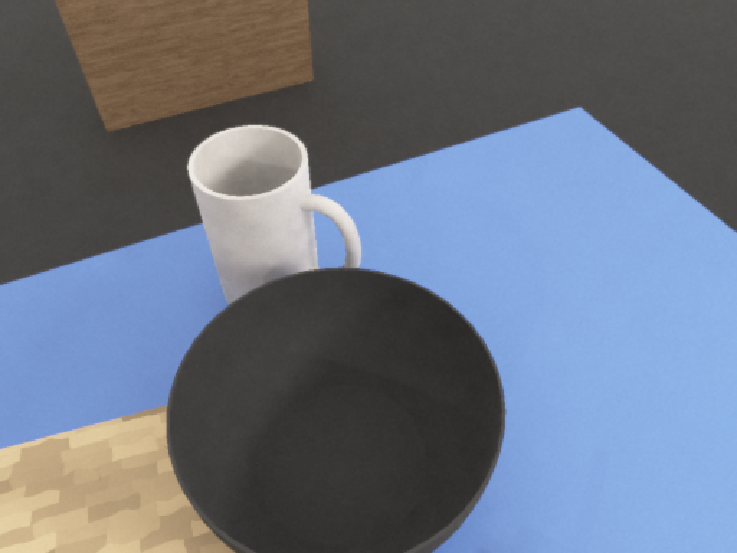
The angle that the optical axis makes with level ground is 49°.
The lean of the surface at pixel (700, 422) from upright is 90°.
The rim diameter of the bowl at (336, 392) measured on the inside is 159 mm.
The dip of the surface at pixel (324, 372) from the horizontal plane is 47°.
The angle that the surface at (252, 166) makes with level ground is 90°.
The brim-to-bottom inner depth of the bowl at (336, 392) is 76 mm.
